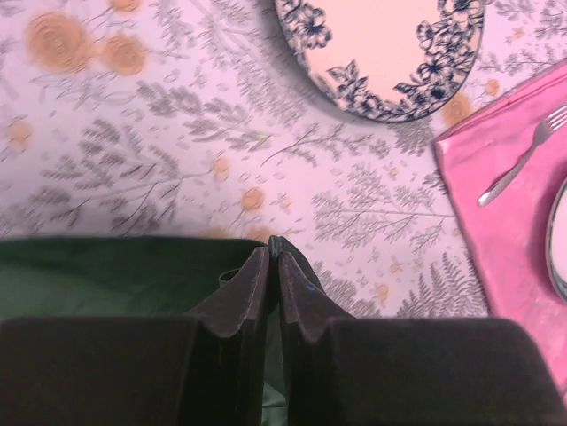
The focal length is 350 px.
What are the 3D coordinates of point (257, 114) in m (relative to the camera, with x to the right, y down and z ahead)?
(-0.016, -0.084, 0.287)

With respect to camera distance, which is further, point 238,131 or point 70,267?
point 238,131

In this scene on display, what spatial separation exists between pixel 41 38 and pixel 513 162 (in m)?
0.458

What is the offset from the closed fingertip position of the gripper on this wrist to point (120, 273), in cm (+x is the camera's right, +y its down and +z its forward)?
(-9.9, 1.9, 7.3)

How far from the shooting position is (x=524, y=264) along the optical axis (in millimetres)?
411

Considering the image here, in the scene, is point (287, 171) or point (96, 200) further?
point (287, 171)

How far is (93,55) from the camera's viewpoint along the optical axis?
0.242 meters

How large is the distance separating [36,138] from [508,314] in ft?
1.654

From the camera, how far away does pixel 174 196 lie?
27.1 centimetres

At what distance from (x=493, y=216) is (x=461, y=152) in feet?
0.296

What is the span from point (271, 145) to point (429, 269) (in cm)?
21.6

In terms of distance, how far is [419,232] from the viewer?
35.8 cm

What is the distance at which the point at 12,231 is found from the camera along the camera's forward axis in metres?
0.236

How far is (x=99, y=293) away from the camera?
21.9cm

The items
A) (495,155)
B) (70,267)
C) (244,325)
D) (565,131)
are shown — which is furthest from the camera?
(565,131)

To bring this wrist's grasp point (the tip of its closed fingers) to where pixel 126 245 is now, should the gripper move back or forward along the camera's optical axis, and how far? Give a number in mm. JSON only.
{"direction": "forward", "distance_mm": 77}

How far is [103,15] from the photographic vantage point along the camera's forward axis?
0.793ft

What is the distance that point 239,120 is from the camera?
11.11 inches

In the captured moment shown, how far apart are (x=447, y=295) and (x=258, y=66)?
1.011ft

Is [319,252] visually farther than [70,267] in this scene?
Yes

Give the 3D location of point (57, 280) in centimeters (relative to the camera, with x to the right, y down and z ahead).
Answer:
(-13.5, 4.0, 21.1)

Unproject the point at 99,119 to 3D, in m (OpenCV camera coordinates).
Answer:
(-0.127, -0.069, 0.247)

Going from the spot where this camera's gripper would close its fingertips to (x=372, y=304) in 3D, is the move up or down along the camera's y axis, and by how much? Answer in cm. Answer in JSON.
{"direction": "down", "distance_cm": 7.0}

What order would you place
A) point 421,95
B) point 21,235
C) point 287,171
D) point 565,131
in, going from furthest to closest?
point 565,131 > point 421,95 > point 287,171 > point 21,235

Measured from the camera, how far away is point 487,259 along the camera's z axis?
387mm

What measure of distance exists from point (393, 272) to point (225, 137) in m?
0.213

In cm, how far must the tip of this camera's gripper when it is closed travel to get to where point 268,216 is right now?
15.1
